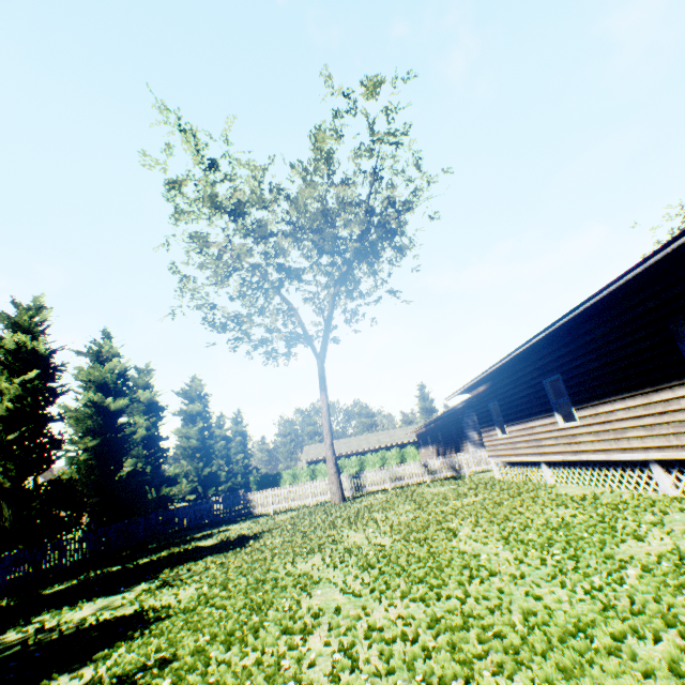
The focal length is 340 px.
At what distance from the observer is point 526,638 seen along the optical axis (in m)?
3.45

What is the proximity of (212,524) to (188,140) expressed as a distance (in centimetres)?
2102

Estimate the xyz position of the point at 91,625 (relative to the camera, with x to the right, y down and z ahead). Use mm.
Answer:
(-4686, 5285, 6395)

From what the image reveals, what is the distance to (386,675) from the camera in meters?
3.42

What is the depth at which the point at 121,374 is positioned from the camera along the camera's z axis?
70.2 feet

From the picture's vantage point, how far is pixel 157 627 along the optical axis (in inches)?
221

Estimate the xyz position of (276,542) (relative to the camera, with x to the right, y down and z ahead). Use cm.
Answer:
(-215, 651, 1117)

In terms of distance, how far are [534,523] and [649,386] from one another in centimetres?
403

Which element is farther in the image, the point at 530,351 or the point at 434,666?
the point at 530,351

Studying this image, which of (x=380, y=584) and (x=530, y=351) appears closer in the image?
(x=380, y=584)

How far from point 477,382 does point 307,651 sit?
13.5 meters

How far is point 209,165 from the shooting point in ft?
54.3

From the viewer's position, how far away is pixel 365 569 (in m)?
6.74

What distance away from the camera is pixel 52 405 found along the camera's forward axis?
16578 millimetres

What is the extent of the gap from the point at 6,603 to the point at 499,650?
43.7 ft

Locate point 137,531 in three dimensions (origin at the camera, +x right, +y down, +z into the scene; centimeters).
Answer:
(-1094, 1008, 1828)

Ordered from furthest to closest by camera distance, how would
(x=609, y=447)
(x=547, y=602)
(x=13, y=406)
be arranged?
(x=13, y=406) → (x=609, y=447) → (x=547, y=602)

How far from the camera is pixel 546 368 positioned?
11391 mm

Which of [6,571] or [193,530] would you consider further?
[193,530]

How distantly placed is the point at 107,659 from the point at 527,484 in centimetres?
1345

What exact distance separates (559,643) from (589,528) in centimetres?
417

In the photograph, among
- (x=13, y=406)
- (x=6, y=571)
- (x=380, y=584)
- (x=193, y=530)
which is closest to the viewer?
(x=380, y=584)

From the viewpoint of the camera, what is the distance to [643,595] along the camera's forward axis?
3990mm
